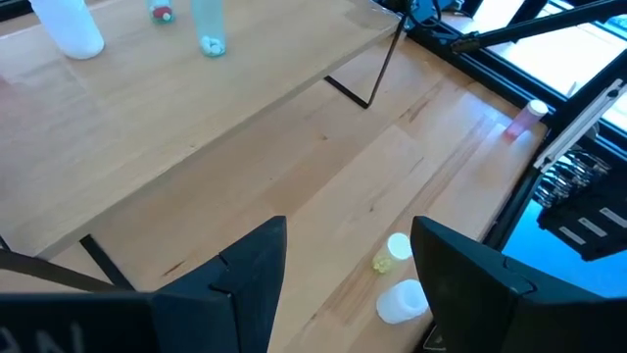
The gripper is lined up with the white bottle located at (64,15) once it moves 19.9 cm to the left and 9.1 cm up.
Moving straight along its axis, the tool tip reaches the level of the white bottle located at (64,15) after 16.4 cm.
